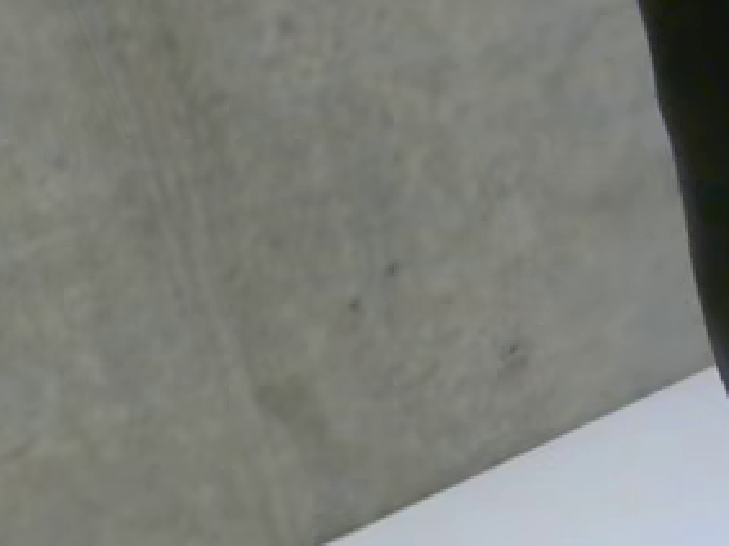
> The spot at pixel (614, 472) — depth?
71.6 centimeters
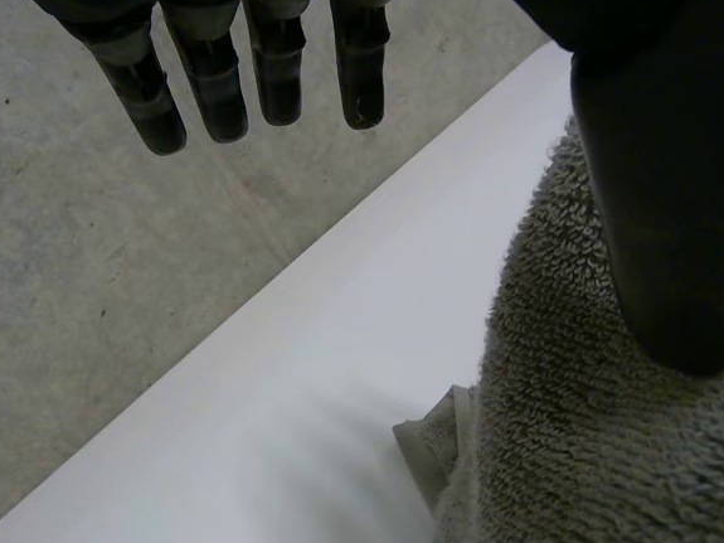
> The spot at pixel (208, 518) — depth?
32.8 centimeters
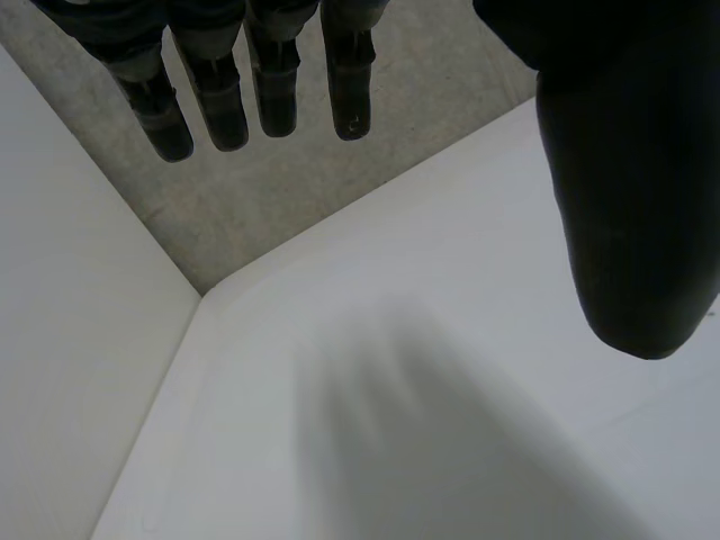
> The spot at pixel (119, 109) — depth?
59.0 centimeters
